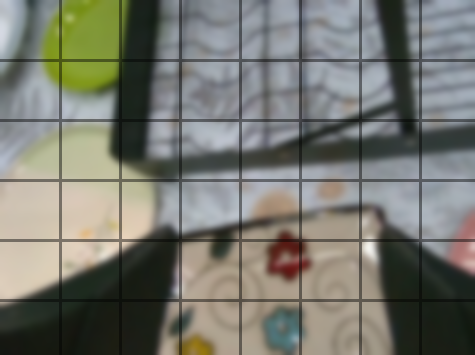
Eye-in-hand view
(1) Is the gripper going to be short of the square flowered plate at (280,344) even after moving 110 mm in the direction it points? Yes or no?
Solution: no
